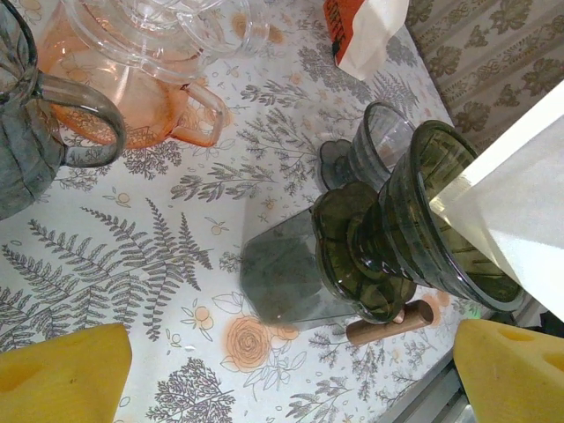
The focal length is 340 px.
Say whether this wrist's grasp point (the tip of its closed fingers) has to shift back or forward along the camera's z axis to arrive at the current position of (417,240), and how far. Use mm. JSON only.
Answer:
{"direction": "forward", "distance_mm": 64}

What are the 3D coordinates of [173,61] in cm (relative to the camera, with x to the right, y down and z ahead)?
(-6.5, -8.7, 19.7)

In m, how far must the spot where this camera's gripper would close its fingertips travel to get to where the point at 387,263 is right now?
0.119

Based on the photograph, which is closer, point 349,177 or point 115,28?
point 115,28

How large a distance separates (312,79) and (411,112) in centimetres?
24.2

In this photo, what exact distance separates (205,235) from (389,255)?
146mm

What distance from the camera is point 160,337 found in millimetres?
226

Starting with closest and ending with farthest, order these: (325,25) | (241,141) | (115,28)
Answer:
(115,28)
(241,141)
(325,25)

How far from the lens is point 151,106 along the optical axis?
0.930 feet

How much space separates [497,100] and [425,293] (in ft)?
1.618

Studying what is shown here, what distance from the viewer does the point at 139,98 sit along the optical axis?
27.9 cm

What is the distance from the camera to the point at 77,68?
25.1cm

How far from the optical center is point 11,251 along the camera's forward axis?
194mm

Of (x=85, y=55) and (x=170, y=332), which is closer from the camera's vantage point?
(x=170, y=332)

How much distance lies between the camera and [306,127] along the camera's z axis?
400 millimetres

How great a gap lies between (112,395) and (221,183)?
0.225 meters

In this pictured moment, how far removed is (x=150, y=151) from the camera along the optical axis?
0.883 ft

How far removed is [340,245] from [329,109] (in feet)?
0.906

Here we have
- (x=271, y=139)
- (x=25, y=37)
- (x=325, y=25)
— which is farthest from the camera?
(x=325, y=25)

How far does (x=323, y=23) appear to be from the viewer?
51.8 cm

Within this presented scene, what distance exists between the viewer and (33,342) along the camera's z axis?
18.6 centimetres

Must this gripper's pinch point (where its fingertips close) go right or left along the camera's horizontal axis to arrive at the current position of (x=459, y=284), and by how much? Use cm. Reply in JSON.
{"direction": "right", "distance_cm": 7.5}

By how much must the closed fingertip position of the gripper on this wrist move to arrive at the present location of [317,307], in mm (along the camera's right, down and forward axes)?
(20, 28, 132)

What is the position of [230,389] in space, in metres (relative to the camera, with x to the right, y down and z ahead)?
(-0.039, 0.125, 0.241)

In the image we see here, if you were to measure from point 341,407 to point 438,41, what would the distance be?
0.778 m

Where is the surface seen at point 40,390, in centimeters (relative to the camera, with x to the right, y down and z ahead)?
(-4.5, 3.3, 6.2)

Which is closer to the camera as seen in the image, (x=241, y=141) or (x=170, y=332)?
(x=170, y=332)
